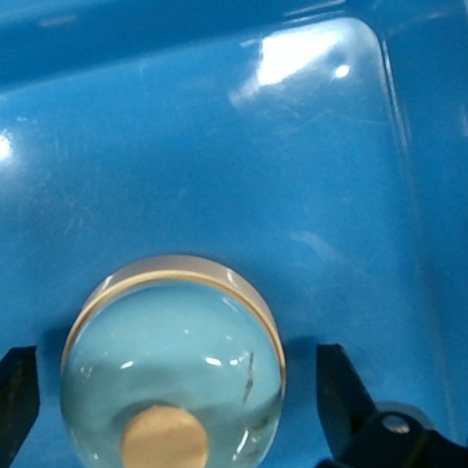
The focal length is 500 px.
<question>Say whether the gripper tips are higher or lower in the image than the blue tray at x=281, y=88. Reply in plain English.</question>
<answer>In the image, the gripper tips appear lower than the blue tray at x=281, y=88.</answer>
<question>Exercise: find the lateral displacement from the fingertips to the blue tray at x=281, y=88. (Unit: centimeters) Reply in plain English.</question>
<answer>The left-right offset of the blue tray at x=281, y=88 with respect to the end effector is 3.2 cm to the right.</answer>
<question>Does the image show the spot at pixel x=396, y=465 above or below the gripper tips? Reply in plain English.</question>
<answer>In the image, the spot at pixel x=396, y=465 is below the gripper tips.</answer>
